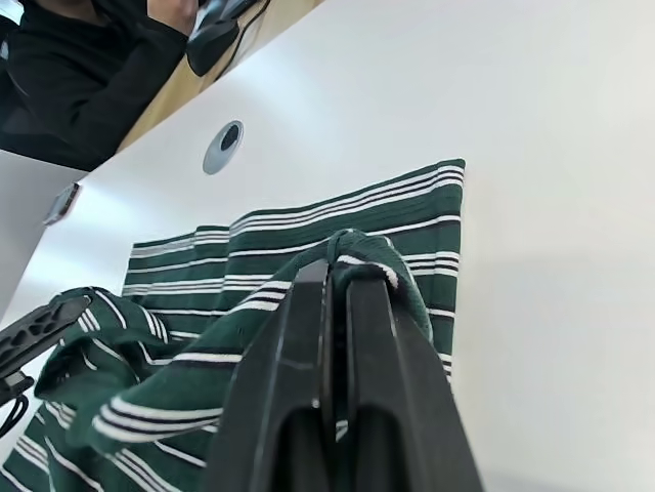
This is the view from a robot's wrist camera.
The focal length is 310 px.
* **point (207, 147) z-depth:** 13.2 in.
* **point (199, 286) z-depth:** 9.2 in.
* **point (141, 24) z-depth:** 24.7 in.
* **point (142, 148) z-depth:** 18.5 in.
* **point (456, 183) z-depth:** 5.6 in.
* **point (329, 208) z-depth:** 7.4 in.
